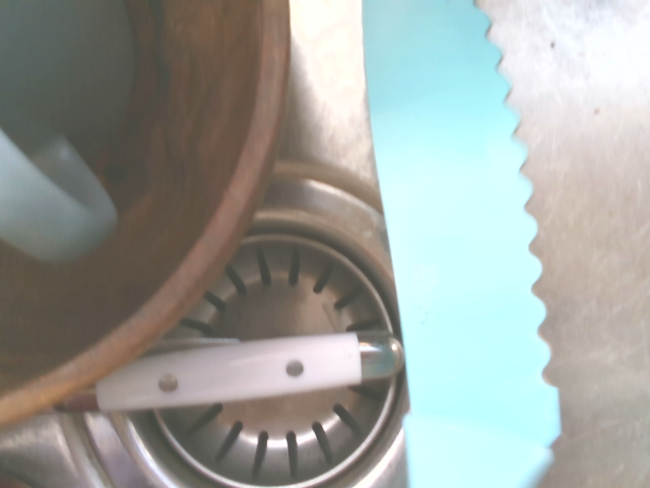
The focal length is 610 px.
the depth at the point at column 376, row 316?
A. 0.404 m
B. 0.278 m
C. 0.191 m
C.

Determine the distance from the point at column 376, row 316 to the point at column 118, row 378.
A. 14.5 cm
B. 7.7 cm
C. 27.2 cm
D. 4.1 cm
B.

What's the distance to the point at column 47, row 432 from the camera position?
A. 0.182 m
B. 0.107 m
A.

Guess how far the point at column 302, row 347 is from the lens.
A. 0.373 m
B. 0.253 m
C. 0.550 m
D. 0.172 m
D.

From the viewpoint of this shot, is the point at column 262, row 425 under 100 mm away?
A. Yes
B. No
B.

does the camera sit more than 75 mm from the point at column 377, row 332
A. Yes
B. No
A.

